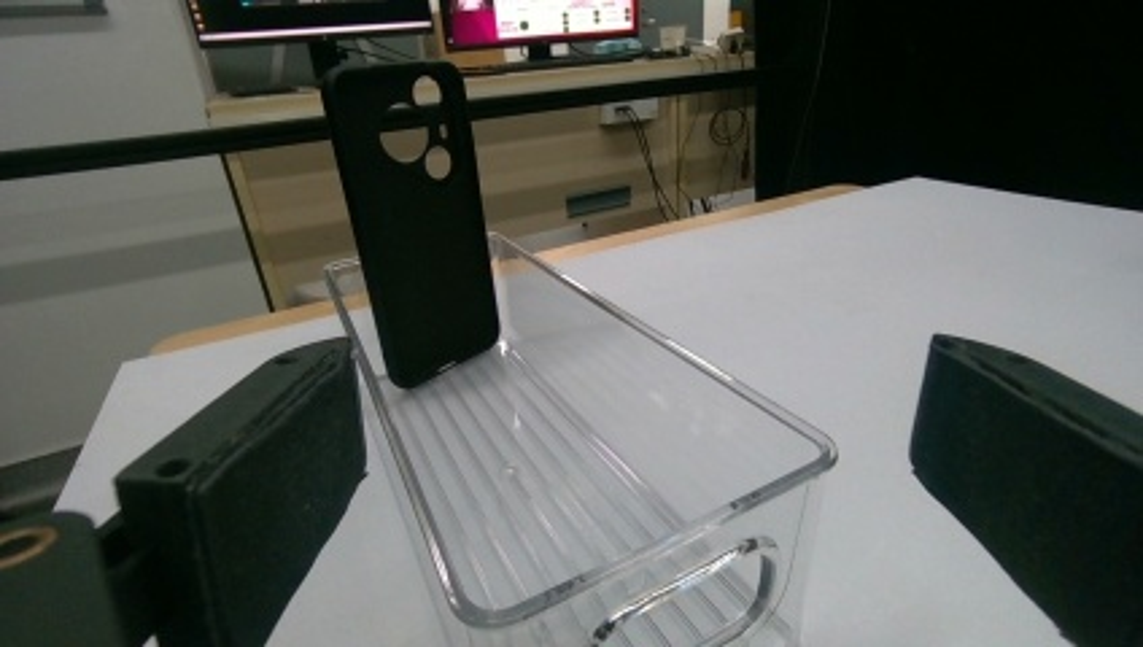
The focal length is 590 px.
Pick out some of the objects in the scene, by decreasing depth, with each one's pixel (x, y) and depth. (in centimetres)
- black phone case: [451, 114]; 31.1 cm
- clear plastic bin: [583, 478]; 25.4 cm

